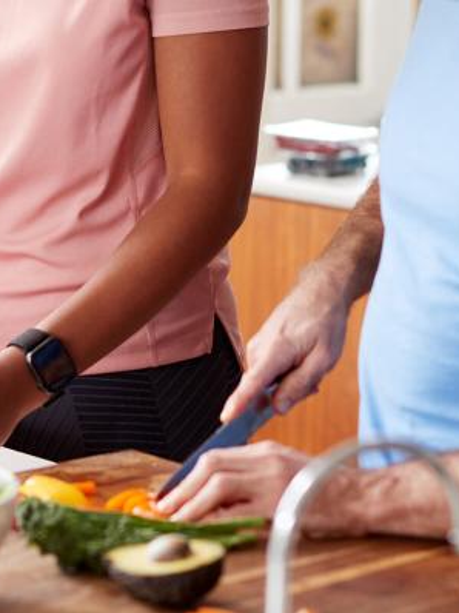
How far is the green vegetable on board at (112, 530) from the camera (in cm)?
168.8
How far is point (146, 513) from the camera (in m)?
1.818
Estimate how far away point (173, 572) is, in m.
1.618
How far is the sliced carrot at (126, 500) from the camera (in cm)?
186.9
